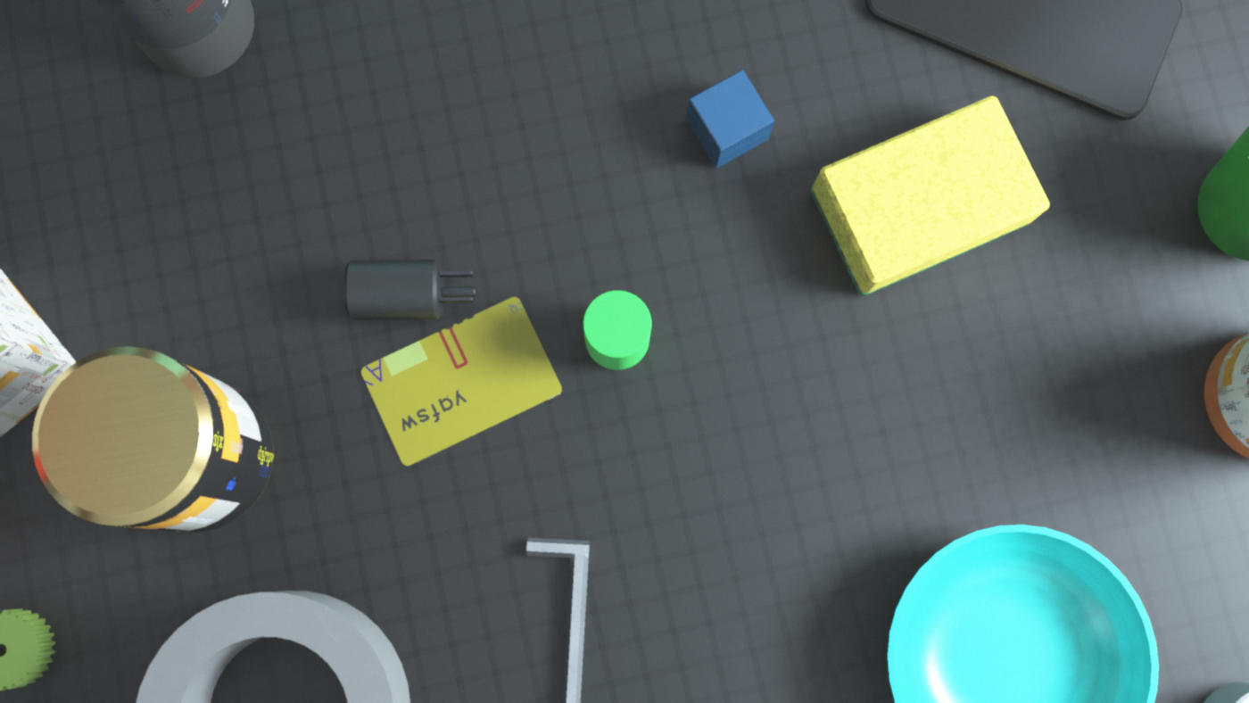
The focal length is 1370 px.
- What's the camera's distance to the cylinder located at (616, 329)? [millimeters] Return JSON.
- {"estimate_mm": 638}
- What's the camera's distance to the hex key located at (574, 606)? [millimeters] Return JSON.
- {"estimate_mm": 651}
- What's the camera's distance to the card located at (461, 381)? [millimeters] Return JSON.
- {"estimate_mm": 674}
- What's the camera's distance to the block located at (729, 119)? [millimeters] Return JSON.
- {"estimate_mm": 665}
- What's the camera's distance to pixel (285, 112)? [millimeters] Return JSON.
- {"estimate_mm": 696}
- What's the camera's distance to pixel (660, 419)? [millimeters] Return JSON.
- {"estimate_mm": 672}
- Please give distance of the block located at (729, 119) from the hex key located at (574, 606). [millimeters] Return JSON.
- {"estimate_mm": 246}
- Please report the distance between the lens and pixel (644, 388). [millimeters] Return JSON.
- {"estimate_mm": 675}
